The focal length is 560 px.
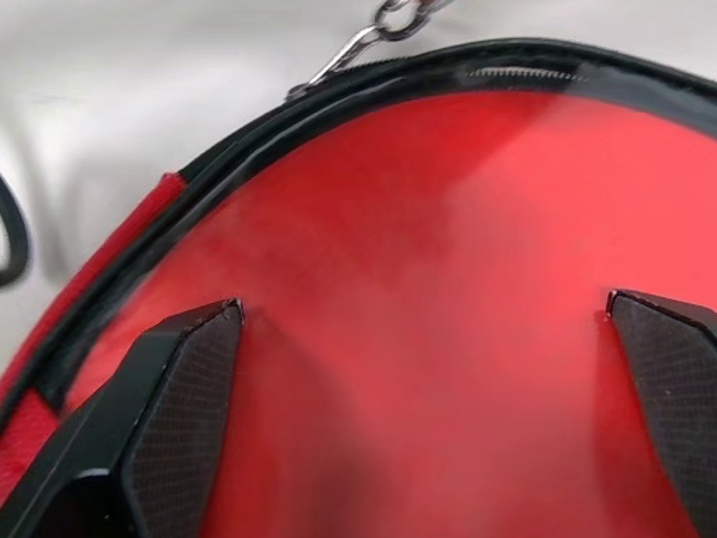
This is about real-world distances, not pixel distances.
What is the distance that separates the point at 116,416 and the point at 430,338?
5.6 centimetres

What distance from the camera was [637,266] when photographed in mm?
108

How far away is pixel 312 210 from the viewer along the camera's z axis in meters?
0.114

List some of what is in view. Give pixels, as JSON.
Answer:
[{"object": "metal clasp", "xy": [396, 19]}]

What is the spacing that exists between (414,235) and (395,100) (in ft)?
0.119

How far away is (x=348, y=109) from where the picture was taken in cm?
12.6

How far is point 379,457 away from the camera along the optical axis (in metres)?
0.090

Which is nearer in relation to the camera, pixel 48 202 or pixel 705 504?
pixel 705 504

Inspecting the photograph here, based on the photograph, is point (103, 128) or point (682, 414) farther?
point (103, 128)

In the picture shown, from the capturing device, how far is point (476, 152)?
0.122 meters

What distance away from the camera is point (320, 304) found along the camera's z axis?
105 millimetres

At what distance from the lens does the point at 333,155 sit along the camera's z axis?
12.0cm

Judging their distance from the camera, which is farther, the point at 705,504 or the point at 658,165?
the point at 658,165

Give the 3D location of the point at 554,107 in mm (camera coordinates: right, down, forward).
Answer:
(46, -38, 128)

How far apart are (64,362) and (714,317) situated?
10.7 centimetres

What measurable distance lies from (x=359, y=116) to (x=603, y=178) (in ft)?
0.181

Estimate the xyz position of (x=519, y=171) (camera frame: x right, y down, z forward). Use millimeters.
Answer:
(35, -21, 120)

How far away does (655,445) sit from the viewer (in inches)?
3.38
